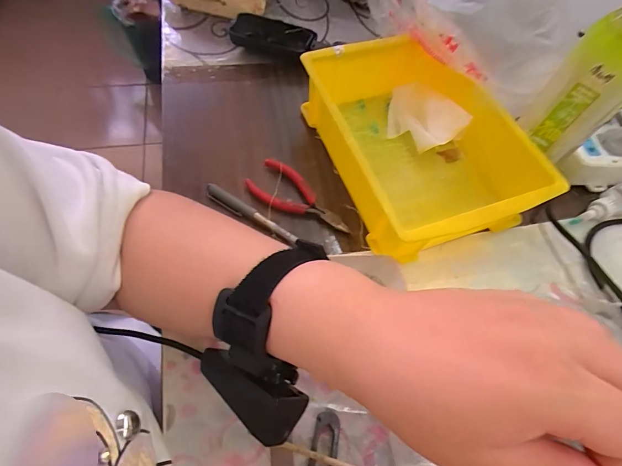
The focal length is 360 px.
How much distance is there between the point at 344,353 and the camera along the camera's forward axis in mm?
163

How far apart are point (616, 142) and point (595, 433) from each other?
39.7cm

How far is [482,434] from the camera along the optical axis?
0.134 m

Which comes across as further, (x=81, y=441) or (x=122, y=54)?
(x=122, y=54)

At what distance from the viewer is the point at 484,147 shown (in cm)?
39.8

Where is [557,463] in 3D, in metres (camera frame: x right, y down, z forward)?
(0.095, 0.089, 0.141)

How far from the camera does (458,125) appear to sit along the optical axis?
1.298ft

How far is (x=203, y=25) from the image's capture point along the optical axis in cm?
51.5

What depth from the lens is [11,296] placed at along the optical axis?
0.157 m

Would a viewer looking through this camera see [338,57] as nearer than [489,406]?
No

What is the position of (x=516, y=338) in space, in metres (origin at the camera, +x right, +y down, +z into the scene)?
(0.080, 0.041, 0.142)

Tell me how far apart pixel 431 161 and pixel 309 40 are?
0.227 metres

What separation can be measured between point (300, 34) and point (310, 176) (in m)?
0.206

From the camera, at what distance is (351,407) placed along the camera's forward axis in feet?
0.962

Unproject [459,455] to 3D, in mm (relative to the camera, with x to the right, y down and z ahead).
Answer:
(57, 85, 139)

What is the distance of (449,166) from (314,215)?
176 millimetres

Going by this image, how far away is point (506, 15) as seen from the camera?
1.053ft

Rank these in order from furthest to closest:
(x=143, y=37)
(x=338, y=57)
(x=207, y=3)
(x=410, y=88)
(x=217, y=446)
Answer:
(x=143, y=37) > (x=207, y=3) > (x=410, y=88) > (x=338, y=57) > (x=217, y=446)

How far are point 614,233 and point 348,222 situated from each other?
29.3 centimetres

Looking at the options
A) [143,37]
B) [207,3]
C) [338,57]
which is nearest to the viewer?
[338,57]

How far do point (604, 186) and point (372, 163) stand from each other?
265 millimetres

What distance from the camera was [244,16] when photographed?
497mm

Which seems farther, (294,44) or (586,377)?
(294,44)
